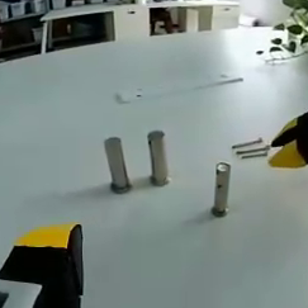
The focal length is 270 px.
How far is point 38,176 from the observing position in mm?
345

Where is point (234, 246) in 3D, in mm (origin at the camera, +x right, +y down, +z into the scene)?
(73, 91, 241)

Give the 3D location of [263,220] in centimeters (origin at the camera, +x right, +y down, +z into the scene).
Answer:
(11.1, 7.4, 26.0)

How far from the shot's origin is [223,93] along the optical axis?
0.531 metres

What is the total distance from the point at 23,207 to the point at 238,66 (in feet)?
2.041

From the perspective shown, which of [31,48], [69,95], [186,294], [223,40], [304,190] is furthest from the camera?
[31,48]

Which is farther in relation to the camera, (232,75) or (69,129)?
(232,75)

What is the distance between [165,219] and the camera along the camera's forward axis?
10.93 inches

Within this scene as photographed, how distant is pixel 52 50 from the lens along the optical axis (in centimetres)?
386.6

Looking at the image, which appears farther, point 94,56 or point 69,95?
point 94,56

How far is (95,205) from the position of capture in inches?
11.81

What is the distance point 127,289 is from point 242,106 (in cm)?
38.3

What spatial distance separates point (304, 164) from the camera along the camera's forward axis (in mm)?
267

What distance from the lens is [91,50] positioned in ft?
3.019

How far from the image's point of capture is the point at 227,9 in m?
2.928

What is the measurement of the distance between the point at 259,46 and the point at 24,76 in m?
0.812

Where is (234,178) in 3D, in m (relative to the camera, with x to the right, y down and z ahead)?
(0.097, 0.031, 0.322)

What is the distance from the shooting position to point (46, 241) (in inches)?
3.79

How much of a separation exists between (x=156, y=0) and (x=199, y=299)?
3.618 metres

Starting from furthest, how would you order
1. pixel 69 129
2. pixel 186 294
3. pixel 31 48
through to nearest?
pixel 31 48
pixel 69 129
pixel 186 294

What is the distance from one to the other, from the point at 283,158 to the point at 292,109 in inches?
8.81

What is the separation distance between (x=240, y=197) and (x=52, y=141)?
0.298 m

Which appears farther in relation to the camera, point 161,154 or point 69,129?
point 69,129
